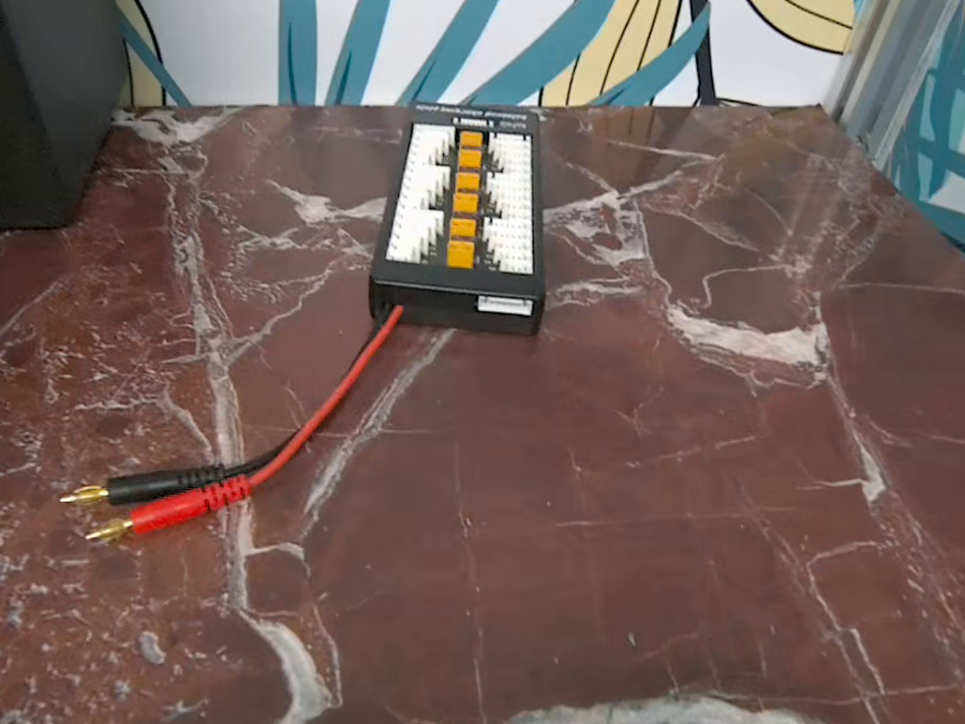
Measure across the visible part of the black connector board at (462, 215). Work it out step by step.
Physical size ≈ 6.7 cm
Opposite edges: (386, 208), (541, 224)
Size in the image = √((541 − 386)² + (224 − 208)²) = 156 px
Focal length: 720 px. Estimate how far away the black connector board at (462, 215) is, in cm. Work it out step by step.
Distance = focal length × physical size ÷ size in the image = 720 × 6.7 ÷ 156 = 30.9 cm
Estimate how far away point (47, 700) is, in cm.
18.3
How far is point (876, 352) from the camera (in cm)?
29.5
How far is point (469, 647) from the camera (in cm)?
20.1
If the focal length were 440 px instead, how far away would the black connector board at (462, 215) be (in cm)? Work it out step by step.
Distance = focal length × physical size ÷ size in the image = 440 × 6.7 ÷ 156 = 18.9 cm
